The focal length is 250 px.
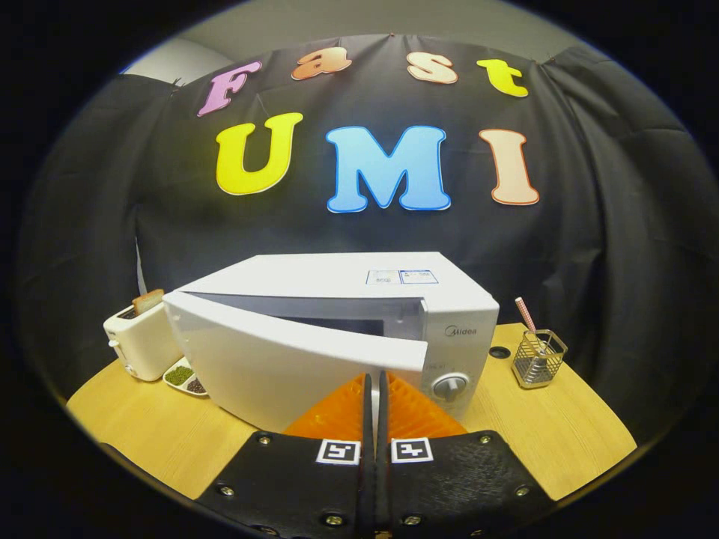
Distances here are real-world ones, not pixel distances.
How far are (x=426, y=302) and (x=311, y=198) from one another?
57.2 cm

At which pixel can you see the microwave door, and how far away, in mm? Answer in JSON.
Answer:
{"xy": [296, 359], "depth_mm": 160}

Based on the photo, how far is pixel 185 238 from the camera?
72.2 centimetres

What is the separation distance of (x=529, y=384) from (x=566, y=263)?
19.57 inches

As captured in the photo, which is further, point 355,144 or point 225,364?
point 355,144

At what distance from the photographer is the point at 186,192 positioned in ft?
2.272

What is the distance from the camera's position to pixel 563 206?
21.60 inches

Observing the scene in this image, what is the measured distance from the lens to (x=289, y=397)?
18.3 centimetres

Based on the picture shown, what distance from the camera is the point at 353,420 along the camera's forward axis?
8.7 centimetres

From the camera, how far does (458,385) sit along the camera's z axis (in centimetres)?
22.4

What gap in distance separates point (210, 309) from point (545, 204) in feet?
2.793

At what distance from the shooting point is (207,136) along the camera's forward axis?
0.654 meters

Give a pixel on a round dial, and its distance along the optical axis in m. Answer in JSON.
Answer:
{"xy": [451, 386], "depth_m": 0.221}

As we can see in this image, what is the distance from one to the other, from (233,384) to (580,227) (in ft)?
3.080

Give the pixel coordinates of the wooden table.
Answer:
[551,442]

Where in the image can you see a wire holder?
(539,358)

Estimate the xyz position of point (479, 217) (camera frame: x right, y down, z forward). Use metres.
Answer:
(0.337, -0.174, 0.623)

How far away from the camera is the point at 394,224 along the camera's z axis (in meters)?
0.664

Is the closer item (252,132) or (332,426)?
(332,426)

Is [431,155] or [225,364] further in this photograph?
[431,155]

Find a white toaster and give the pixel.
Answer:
[138, 340]

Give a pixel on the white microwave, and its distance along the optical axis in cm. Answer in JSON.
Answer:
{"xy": [356, 322], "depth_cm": 24.1}

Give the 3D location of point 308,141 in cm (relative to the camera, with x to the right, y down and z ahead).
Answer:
(-16.2, -45.0, 64.4)
